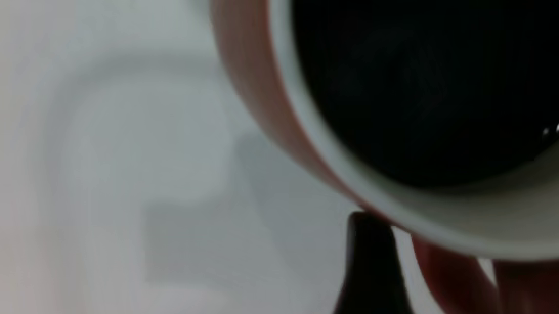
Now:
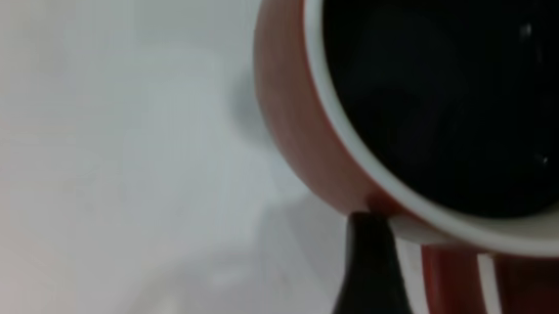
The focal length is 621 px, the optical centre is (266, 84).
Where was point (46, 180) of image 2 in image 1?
out of view
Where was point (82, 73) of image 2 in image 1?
out of view
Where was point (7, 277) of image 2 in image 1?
out of view
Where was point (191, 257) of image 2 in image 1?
out of view
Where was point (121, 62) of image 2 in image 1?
out of view
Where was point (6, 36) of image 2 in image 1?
out of view
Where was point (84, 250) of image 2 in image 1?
out of view
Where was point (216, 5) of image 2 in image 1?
out of view
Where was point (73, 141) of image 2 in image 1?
out of view
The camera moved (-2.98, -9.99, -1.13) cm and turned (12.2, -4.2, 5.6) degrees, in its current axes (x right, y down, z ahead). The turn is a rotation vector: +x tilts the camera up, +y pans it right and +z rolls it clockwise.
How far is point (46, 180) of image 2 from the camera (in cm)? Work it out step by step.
Match in image 1: out of view, so can't triangulate
Estimated depth: about 20.9 cm
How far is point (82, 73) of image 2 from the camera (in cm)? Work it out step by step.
Match in image 1: out of view, so can't triangulate
Estimated depth: about 21.3 cm
